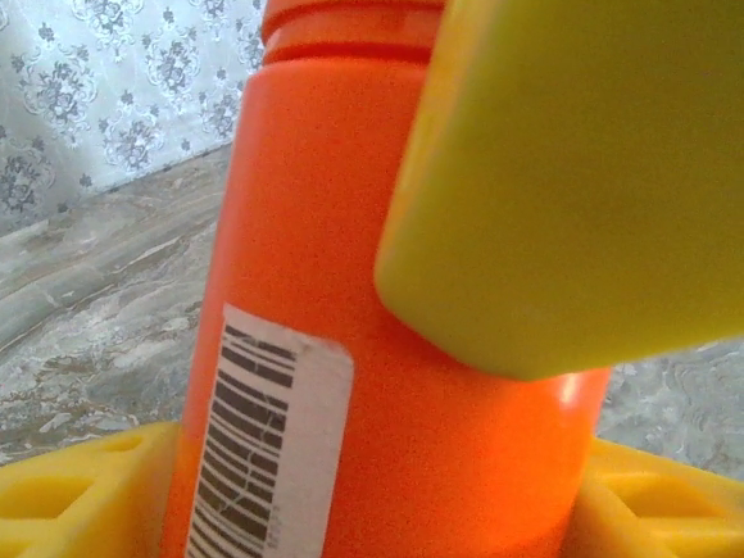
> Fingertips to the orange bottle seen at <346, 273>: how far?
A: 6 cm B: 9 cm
A
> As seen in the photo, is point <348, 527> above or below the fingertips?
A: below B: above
A
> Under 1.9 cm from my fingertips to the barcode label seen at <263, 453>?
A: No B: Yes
A
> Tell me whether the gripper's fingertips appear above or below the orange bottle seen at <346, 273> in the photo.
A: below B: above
A
